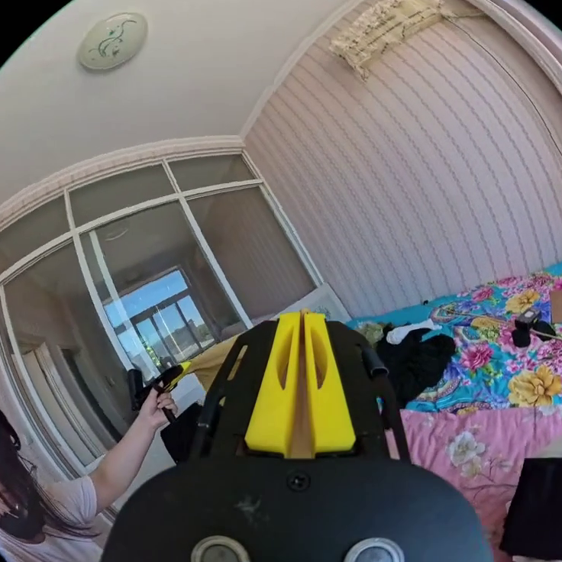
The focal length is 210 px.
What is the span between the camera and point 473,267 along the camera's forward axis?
1.318 meters

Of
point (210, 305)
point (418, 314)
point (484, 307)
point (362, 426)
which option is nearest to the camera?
point (362, 426)

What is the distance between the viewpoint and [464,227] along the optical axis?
1.280m

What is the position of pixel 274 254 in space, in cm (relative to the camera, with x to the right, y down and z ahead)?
(-7.8, -31.0, 251.3)

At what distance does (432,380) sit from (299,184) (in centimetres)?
222.9

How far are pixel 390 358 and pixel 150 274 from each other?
211.2 cm

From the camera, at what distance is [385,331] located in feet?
5.091

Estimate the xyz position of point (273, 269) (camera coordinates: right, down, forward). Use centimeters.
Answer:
(-8.4, -12.8, 245.0)

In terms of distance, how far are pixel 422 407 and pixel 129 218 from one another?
273.9 centimetres

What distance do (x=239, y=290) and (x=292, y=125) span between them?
6.173 ft

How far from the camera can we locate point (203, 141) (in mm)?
2244

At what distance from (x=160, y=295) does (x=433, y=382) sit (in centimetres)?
219.2

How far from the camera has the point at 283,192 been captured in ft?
8.195

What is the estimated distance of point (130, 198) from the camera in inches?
71.20

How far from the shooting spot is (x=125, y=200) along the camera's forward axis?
1.774 meters

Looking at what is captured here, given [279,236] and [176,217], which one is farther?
[279,236]

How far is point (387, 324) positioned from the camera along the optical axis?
161.1 cm

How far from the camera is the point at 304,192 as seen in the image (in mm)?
2307

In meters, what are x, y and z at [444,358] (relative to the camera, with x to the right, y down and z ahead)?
(0.894, 0.396, 0.899)

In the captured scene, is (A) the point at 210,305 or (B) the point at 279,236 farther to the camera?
(B) the point at 279,236

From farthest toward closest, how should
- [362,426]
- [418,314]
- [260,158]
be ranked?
[260,158], [418,314], [362,426]

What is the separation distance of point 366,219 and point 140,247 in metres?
2.173

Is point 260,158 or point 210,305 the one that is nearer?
point 210,305
